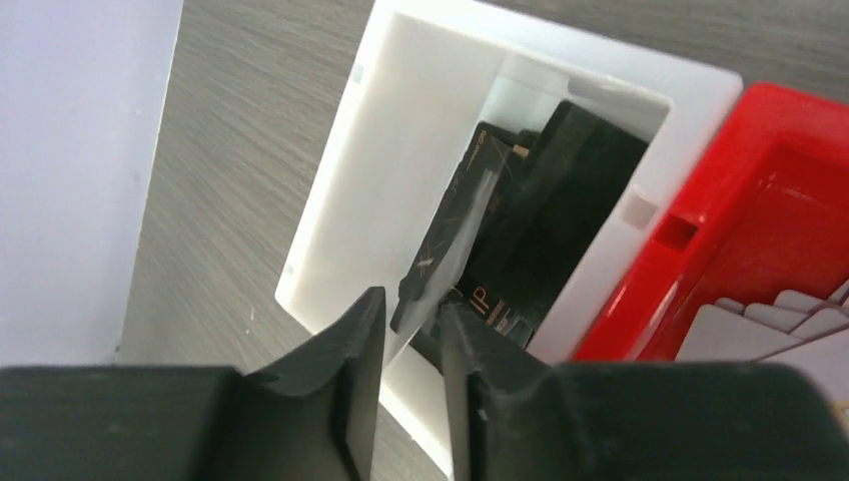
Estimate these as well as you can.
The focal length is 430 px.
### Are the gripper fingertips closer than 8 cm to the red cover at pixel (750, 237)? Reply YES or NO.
NO

